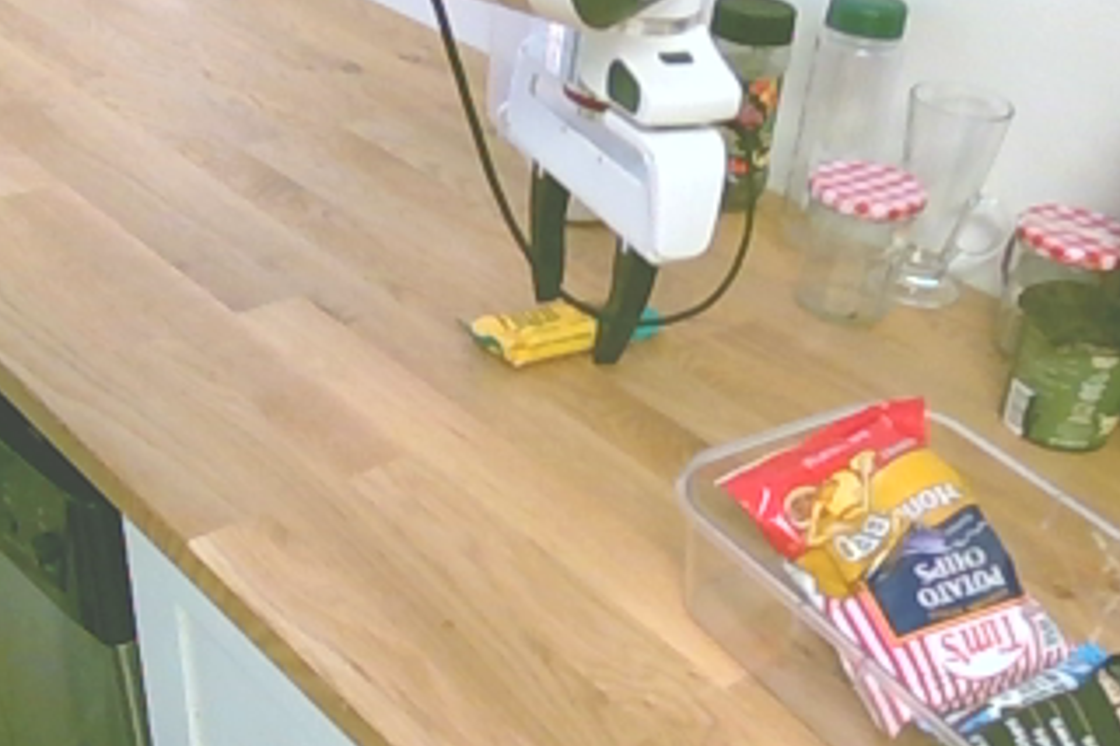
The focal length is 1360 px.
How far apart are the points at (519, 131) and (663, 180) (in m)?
0.181
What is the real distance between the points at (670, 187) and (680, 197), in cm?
1.0
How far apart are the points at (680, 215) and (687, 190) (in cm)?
1.4
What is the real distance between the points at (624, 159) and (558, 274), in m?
0.148
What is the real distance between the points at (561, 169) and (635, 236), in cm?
9.4
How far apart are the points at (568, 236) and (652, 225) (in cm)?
15.4
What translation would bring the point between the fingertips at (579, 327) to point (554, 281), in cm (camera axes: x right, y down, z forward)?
-1.7, -3.4, 1.7
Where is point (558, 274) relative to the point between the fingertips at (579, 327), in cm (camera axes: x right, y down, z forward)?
-1.4, -3.8, 1.5
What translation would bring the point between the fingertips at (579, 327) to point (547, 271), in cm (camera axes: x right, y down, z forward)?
-2.1, -4.0, 0.9
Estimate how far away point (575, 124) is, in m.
0.837
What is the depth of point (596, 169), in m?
0.823
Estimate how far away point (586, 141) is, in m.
0.828
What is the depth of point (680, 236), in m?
0.780
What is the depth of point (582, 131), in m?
0.830
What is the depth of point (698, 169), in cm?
76.4
